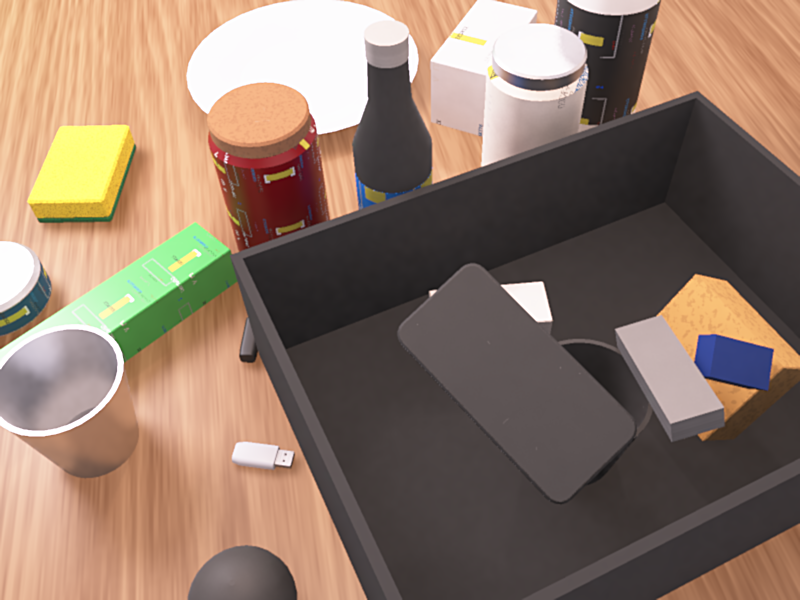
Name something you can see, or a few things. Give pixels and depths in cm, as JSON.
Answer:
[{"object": "jar", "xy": [532, 89], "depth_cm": 63.9}, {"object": "plug", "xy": [262, 456], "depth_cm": 58.5}]

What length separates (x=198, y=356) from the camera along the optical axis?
2.145 feet

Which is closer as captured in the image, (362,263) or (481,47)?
(362,263)

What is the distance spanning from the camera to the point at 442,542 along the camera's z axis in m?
0.55

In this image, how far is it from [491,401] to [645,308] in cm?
22.5

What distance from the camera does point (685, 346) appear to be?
573mm

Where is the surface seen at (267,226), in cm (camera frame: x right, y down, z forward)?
(-10.7, -5.9, 65.1)

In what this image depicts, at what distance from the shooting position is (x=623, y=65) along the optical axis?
0.71 meters

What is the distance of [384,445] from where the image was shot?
23.35 inches

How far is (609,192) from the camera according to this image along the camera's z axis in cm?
69.3

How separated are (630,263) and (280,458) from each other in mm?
341

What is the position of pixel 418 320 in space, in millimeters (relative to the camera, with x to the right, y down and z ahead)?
(12, 13, 518)

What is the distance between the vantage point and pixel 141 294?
2.115 feet

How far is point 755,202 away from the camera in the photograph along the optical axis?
0.63m

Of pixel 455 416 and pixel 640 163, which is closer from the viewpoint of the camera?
pixel 455 416

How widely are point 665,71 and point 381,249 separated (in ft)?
1.47

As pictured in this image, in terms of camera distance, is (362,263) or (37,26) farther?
(37,26)

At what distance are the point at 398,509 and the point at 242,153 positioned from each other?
28.2cm
